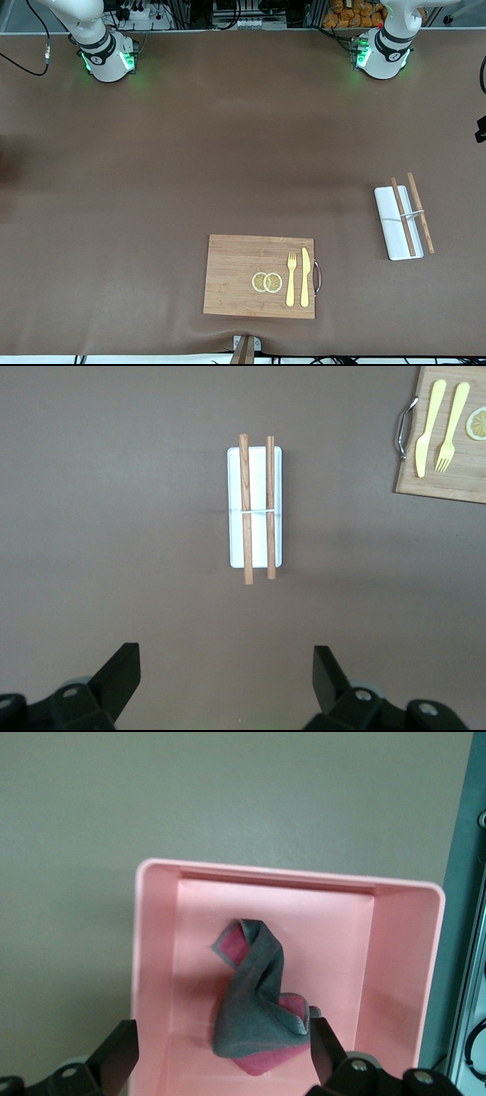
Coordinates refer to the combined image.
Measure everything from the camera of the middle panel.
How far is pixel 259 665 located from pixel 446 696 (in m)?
0.427

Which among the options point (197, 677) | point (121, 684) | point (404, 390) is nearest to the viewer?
point (121, 684)

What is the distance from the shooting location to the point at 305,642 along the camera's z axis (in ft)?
2.114

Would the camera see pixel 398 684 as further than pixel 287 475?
Yes

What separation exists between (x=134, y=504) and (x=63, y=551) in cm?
18.6

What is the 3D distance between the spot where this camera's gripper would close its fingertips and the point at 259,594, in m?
0.468

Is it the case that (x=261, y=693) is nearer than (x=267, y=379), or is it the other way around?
(x=267, y=379)

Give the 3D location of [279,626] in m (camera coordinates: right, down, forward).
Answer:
(0.075, 0.164, 0.640)

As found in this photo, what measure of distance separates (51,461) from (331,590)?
633mm

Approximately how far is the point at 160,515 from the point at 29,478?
27.8 cm

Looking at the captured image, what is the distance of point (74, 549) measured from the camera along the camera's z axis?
621 mm

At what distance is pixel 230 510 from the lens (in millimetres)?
594

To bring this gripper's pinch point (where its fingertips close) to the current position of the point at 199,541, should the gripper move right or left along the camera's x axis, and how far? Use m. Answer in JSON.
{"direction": "left", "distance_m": 0.085}

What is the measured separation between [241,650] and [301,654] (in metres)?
0.133

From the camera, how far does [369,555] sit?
24.00 inches

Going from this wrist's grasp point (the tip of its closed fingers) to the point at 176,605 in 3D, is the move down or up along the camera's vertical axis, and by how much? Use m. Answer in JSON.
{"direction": "down", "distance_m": 0.057}

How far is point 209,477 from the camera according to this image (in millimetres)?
590

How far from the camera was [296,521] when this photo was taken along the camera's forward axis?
0.602 metres

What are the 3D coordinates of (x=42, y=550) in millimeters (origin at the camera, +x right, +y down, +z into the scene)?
(-432, -3, 622)

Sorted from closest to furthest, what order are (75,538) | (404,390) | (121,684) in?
(121,684)
(404,390)
(75,538)

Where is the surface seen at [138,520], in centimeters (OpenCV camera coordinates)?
(-22.1, -6.2, 60.8)

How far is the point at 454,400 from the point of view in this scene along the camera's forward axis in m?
0.540

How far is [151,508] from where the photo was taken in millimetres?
603

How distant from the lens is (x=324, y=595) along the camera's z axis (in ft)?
2.055

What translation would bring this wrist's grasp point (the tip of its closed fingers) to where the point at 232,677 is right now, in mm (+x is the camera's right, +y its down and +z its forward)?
(-20, 223, 498)

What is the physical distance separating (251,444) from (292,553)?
235 mm
